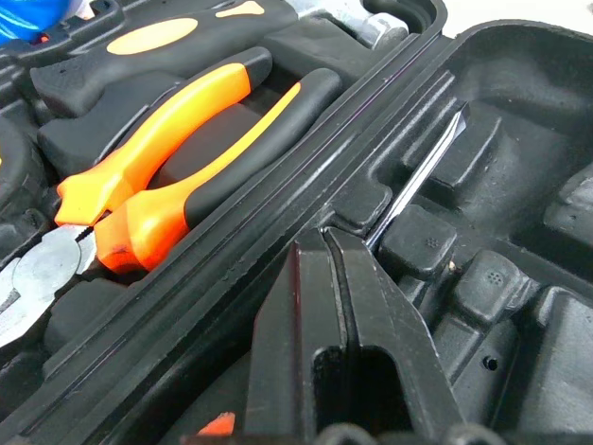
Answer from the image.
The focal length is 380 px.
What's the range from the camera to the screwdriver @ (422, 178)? 11.9 centimetres
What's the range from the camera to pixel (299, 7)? 16.8 centimetres
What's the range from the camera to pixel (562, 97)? 14.2 centimetres
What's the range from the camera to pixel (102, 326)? 8.3 centimetres
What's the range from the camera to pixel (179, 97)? 12.8 centimetres
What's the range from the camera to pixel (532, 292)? 9.6 centimetres
